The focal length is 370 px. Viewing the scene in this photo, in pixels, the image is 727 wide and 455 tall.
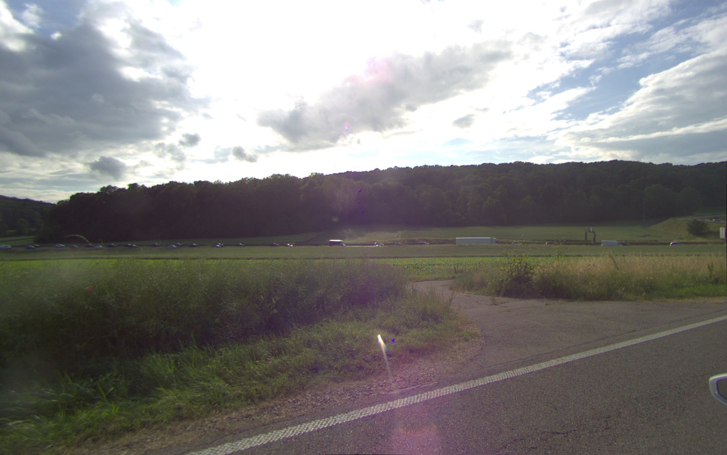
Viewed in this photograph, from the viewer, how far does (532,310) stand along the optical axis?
7.91 metres

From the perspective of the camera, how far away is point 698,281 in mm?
11261

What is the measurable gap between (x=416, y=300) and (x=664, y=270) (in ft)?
32.4

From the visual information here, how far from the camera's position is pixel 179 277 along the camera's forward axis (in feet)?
16.0

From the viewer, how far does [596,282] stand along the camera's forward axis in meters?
10.7

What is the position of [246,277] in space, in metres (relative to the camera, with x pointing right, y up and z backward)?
(-1.82, -0.70, -5.67)

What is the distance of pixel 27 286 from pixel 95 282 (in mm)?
627

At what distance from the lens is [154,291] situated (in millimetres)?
4653

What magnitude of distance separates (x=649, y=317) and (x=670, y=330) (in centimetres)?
98

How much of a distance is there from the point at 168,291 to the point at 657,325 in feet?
24.8

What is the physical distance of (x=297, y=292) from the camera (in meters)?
6.50

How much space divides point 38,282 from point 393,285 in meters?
7.34

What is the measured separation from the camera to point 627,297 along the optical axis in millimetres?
9717

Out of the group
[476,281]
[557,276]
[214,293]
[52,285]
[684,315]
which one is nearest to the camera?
[52,285]

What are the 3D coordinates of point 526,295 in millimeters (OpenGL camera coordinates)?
(4826, -1885, -11266)

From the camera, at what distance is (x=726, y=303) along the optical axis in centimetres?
820

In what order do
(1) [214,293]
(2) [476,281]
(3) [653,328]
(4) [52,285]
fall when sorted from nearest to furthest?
(4) [52,285] < (1) [214,293] < (3) [653,328] < (2) [476,281]

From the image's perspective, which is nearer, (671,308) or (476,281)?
(671,308)

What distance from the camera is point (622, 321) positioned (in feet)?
21.1

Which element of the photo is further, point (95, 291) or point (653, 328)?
point (653, 328)

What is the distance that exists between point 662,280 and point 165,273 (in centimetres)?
1371

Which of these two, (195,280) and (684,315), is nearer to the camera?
(195,280)

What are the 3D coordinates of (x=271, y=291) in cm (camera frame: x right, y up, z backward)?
(-148, -91, -581)
